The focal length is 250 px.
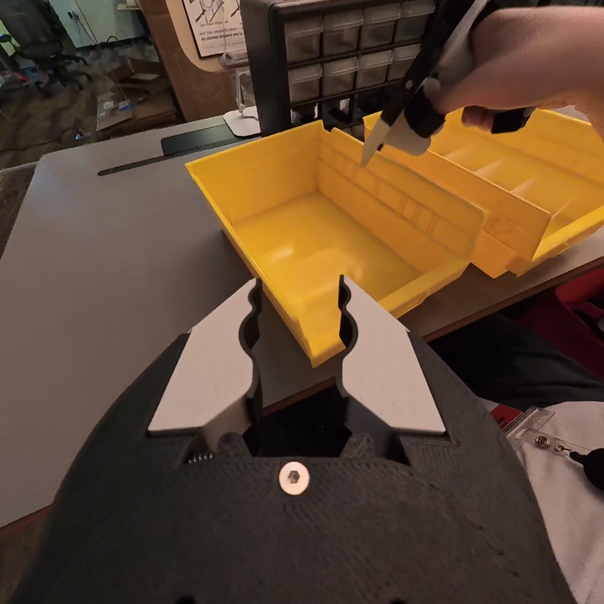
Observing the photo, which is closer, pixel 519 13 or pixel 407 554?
pixel 407 554

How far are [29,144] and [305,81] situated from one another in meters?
3.605

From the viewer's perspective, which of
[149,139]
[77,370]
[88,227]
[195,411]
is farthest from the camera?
[149,139]

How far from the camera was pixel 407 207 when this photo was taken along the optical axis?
0.301 metres

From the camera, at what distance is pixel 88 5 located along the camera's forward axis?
3901 millimetres

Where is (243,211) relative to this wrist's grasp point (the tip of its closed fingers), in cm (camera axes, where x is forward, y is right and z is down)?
(24.9, -9.2, -12.9)

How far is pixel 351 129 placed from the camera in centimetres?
45.9

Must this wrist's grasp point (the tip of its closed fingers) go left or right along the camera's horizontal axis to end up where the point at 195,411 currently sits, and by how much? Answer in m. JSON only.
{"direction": "left", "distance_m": 0.028}

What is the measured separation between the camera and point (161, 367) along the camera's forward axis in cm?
7.9

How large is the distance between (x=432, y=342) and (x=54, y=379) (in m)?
0.524

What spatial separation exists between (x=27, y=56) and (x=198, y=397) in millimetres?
5807

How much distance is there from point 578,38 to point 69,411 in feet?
1.658

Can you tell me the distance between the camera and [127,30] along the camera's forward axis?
409.6cm

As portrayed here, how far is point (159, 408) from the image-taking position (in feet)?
0.222

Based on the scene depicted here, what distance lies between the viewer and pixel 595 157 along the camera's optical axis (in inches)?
12.89

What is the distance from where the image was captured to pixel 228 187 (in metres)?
0.364

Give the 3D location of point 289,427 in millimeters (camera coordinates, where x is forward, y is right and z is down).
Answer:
(310, -15, 154)

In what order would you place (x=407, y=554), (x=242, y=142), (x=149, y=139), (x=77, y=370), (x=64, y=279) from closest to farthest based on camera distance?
(x=407, y=554)
(x=77, y=370)
(x=64, y=279)
(x=242, y=142)
(x=149, y=139)

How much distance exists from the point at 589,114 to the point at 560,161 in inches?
9.56

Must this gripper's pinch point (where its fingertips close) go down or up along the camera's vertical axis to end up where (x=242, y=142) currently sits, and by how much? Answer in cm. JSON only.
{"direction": "up", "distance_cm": 34.8}

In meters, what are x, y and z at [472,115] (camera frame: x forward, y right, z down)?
(0.239, 0.160, -0.176)

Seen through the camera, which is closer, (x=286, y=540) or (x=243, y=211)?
(x=286, y=540)

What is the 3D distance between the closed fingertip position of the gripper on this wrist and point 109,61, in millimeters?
5923

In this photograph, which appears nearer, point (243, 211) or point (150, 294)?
point (150, 294)

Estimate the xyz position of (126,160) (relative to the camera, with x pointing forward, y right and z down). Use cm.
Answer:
(55.9, -38.6, -31.2)

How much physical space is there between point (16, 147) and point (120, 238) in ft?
11.567

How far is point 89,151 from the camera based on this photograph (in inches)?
23.41
